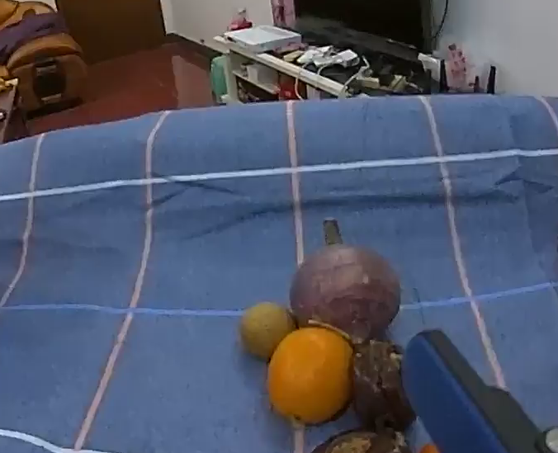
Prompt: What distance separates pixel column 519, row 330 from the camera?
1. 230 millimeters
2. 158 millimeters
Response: 1

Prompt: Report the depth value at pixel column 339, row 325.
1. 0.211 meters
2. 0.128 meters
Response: 1

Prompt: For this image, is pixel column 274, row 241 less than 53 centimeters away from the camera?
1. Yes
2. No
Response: 1

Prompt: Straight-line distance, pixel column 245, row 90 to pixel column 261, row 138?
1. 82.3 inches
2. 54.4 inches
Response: 1

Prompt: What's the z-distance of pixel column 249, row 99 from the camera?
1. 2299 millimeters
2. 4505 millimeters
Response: 1

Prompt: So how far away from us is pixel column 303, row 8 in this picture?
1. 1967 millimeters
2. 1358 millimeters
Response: 1

